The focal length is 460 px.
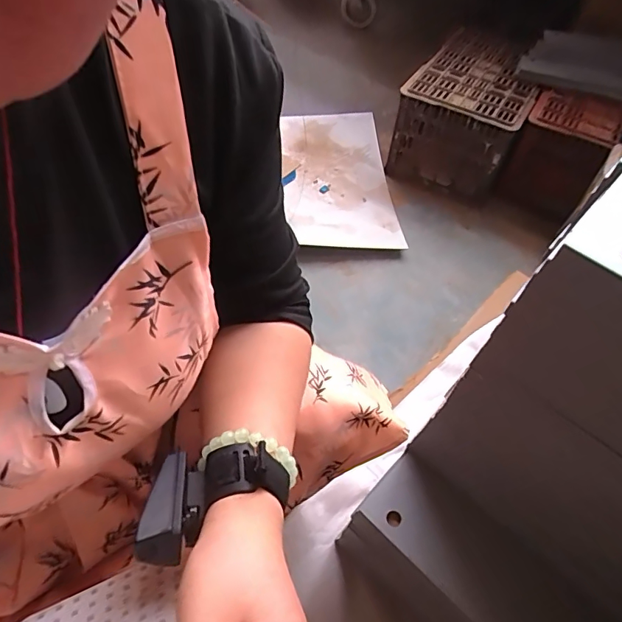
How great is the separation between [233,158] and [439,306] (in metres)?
0.83

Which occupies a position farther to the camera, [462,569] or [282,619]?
[462,569]

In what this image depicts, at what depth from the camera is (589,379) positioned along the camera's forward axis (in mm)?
261

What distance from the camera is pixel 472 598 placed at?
0.40 meters

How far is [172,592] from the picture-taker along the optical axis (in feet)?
1.01

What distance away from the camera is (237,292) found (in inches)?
12.82

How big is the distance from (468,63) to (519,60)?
0.12 m

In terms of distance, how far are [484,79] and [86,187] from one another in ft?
3.92

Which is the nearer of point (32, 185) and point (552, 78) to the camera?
point (32, 185)

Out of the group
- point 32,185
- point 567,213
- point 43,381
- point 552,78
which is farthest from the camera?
point 552,78

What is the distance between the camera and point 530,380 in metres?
0.29

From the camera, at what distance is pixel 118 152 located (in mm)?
232

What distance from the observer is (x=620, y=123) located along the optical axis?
1049 mm

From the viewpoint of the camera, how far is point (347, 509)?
2.113 feet

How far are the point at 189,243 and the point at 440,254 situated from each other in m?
0.93

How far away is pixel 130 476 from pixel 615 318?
387mm

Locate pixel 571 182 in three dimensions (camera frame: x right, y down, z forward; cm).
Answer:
(58.5, -28.9, 104.0)

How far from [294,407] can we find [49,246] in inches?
7.95

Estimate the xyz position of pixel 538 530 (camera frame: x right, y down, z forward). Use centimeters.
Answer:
(20.1, 19.4, 41.0)

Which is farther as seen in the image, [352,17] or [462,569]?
[352,17]

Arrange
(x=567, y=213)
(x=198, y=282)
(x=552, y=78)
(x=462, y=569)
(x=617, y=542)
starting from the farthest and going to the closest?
(x=552, y=78) > (x=567, y=213) > (x=462, y=569) > (x=617, y=542) > (x=198, y=282)

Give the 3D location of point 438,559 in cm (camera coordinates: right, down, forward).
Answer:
(11.7, 22.7, 42.3)

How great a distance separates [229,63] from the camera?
24.9 cm
